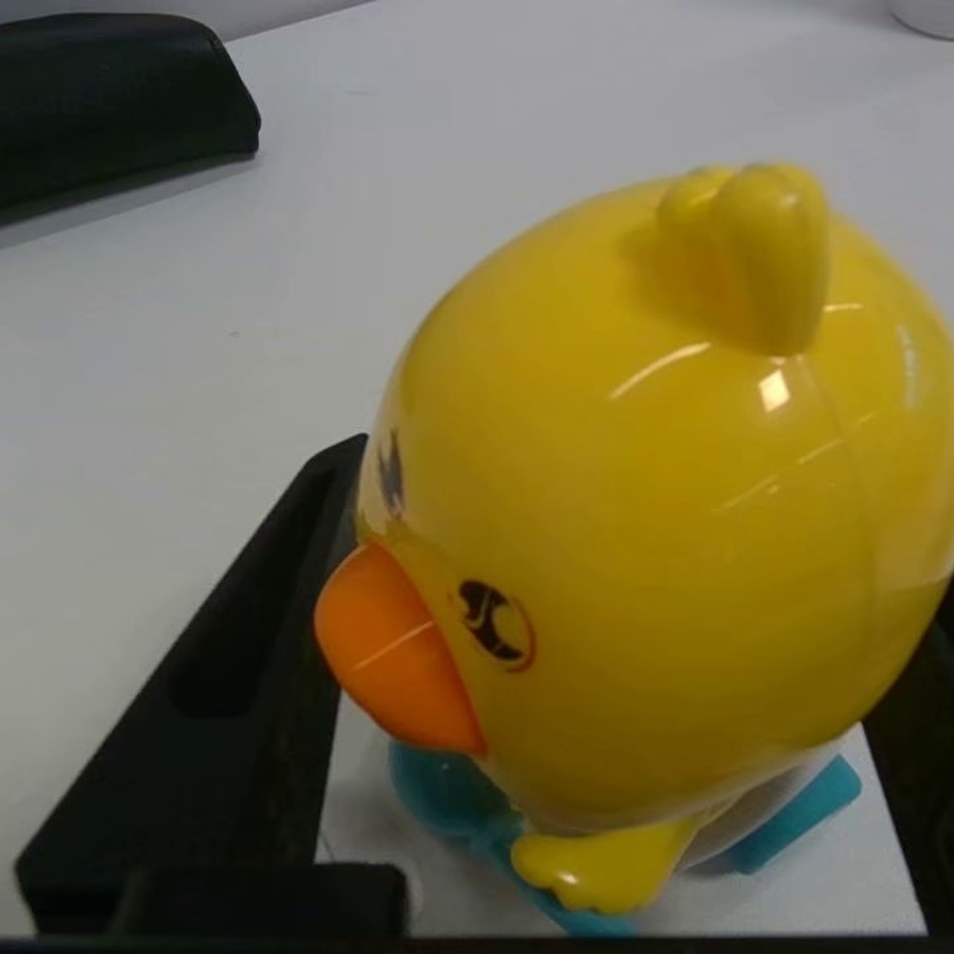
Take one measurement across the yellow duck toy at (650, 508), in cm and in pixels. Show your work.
True size ~ 5.0 cm
Opposite edges: (448, 294), (852, 723)
Size in the image = sqrt((852 - 448)**2 + (723 - 294)**2) = 589 px
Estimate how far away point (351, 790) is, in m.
0.158
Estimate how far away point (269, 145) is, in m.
0.278
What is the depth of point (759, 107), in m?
0.288
